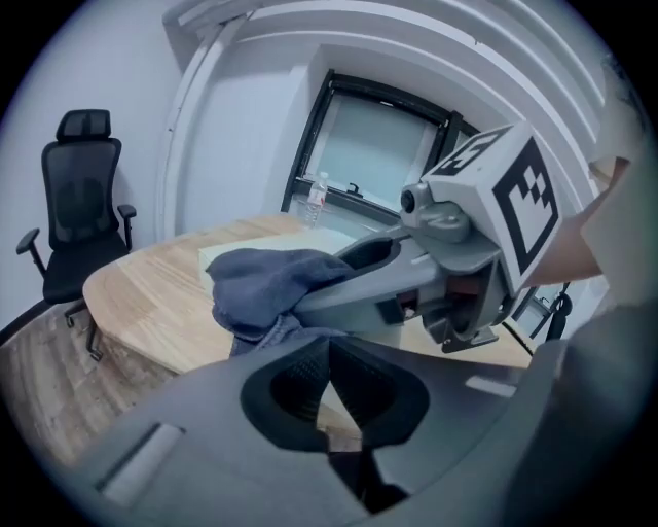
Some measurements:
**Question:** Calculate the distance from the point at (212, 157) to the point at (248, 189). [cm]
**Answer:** 42.0 centimetres.

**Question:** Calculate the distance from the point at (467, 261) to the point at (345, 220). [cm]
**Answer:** 108.2 centimetres.

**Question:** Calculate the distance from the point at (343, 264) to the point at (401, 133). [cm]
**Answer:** 124.9 centimetres.

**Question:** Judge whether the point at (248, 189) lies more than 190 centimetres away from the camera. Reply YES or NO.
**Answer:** NO.

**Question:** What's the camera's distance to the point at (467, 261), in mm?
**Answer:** 72 millimetres.

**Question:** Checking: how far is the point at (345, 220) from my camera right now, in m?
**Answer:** 1.113 metres.

